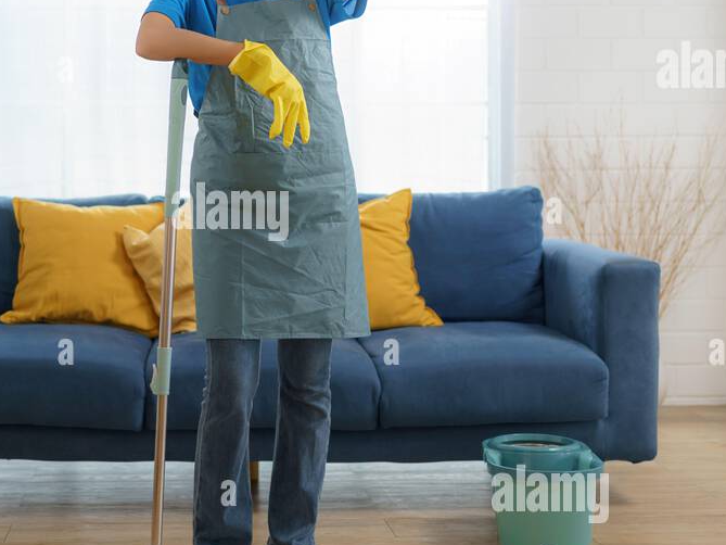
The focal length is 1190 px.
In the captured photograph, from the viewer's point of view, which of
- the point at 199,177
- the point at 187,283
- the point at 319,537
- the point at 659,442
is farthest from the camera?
the point at 659,442

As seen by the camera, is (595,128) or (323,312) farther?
(595,128)

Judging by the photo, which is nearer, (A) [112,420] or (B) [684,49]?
(A) [112,420]

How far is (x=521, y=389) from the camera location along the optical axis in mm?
3074

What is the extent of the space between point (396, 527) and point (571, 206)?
207 cm

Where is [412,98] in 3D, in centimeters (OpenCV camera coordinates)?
(19, -67, 461)

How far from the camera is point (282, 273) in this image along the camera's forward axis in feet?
7.76

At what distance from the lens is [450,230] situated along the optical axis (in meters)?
3.67

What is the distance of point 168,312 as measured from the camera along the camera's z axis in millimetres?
2212

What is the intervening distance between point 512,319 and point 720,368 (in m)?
1.53

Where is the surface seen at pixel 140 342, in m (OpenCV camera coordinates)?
(-0.60, 0.19, 3.16)

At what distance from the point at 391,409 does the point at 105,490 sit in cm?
87

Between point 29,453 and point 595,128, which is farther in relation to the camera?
point 595,128

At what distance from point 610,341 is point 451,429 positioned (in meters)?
0.47

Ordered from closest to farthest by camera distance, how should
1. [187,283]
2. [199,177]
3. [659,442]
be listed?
[199,177] < [187,283] < [659,442]

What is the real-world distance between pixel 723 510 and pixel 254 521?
121 cm

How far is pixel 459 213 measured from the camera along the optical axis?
370cm

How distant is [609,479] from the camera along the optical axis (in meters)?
3.50

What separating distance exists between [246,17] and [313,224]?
0.43 metres

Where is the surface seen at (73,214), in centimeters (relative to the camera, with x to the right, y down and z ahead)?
(-86, -17, 346)

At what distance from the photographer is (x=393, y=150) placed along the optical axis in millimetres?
4596

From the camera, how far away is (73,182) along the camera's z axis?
434 centimetres

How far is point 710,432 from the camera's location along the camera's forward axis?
424 cm
